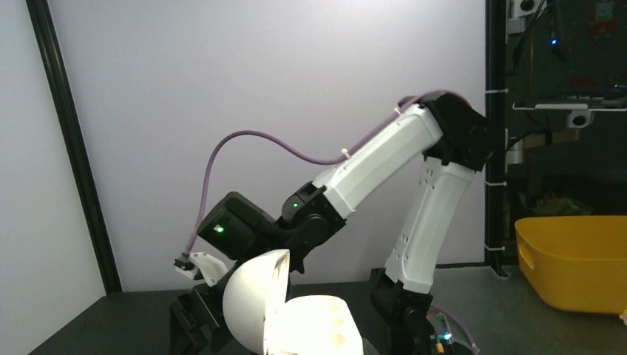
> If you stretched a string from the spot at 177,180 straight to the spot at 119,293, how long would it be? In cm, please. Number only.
35.0
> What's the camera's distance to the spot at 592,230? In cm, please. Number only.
70.3
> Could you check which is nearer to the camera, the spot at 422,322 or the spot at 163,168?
spot at 422,322
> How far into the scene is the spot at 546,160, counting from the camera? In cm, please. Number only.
71.2
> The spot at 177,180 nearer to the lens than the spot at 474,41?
no
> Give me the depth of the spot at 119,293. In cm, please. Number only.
85.9
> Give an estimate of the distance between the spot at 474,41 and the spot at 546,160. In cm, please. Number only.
30.9
